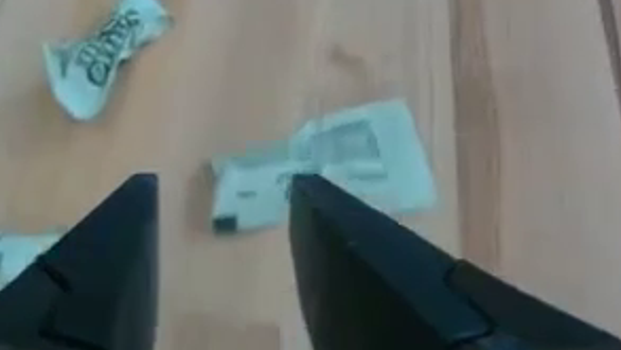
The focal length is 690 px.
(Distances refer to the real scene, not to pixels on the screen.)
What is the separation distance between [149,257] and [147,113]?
141 millimetres

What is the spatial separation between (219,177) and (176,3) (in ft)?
0.256

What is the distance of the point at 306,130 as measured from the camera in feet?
0.687

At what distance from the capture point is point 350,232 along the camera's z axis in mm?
89

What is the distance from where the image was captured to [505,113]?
0.211 metres

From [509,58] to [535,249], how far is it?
0.061 meters

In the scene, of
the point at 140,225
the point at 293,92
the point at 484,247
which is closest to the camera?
the point at 140,225

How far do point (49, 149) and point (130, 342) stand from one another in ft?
0.520

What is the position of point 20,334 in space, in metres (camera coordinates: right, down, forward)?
(-0.025, 0.014, 0.058)

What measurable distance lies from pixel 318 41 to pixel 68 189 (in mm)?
94

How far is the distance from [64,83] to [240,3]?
0.225 feet

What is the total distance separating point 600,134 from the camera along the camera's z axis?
0.206 metres

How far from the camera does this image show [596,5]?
8.98 inches

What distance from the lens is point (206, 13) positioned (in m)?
0.238

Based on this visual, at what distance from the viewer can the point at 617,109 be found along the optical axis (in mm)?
210

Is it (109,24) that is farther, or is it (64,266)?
(109,24)

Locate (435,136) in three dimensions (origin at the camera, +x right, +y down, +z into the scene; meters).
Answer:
(0.034, -0.012, 0.209)

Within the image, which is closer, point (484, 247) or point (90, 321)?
point (90, 321)

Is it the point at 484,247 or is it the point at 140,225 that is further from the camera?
the point at 484,247

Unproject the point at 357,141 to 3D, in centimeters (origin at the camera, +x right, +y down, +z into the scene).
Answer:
(1.2, -1.0, 20.6)

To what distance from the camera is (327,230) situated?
93 mm

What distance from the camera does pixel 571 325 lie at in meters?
0.072

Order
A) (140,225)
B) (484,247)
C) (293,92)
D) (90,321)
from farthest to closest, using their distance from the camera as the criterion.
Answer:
(293,92)
(484,247)
(140,225)
(90,321)
